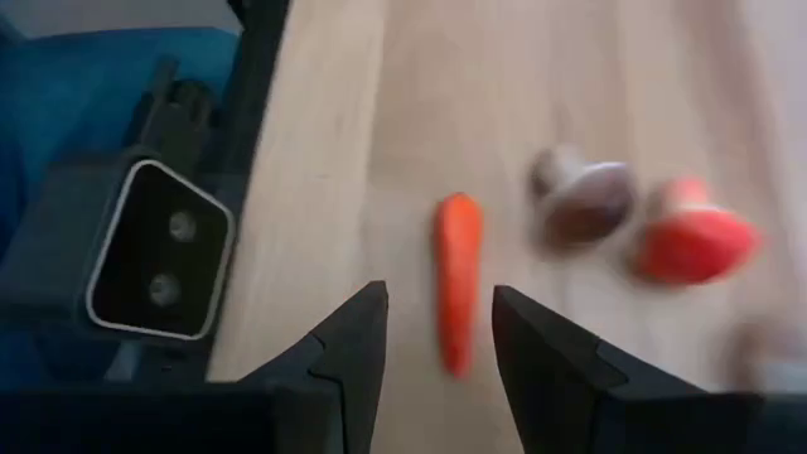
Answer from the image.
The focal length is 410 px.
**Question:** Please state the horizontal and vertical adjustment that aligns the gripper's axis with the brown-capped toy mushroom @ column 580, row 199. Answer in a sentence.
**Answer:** Shift 3.8 cm to the right and 2.3 cm up.

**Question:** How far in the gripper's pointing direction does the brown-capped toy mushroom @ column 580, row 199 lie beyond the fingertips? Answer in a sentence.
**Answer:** It's 1.4 cm.

